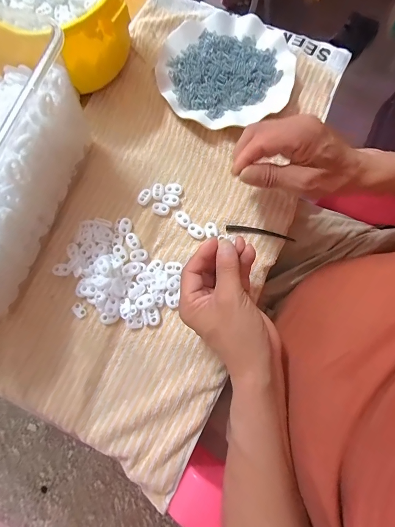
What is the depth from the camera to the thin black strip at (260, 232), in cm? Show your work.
Opposite edges: (225, 229), (294, 239)
Actual size parallel to the image plane ≈ 8.5 cm
Apparent size = √((294 - 225)² + (239 - 229)²) = 70 px
Focal length ≈ 280 px
Depth = focal length × actual size / apparent size = 280 × 8.5 / 70 = 34.0 cm
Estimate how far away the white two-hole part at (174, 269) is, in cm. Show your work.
Opposite edges: (163, 268), (182, 268)
Actual size parallel to the image plane ≈ 2.2 cm
Apparent size = 182 - 163 = 19 px
Depth = focal length × actual size / apparent size = 280 × 2.2 / 19 = 32.4 cm
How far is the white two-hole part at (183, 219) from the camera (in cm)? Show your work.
Opposite edges: (175, 213), (189, 224)
Actual size parallel to the image plane ≈ 2.3 cm
Apparent size = √((189 - 175)² + (224 - 213)²) = 18 px
Depth = focal length × actual size / apparent size = 280 × 2.3 / 18 = 35.8 cm
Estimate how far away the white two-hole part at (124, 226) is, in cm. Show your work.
Opposite edges: (125, 217), (125, 235)
Actual size parallel to the image plane ≈ 2.3 cm
Apparent size = 235 - 217 = 18 px
Depth = focal length × actual size / apparent size = 280 × 2.3 / 18 = 35.8 cm
